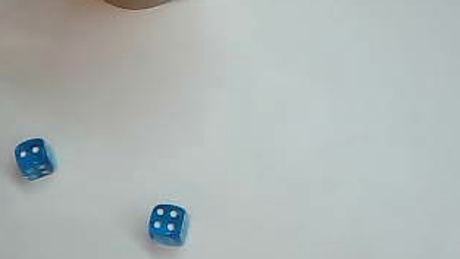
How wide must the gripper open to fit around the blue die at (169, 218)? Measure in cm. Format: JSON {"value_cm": 1.3}
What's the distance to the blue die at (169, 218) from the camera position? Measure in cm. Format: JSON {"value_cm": 23.3}
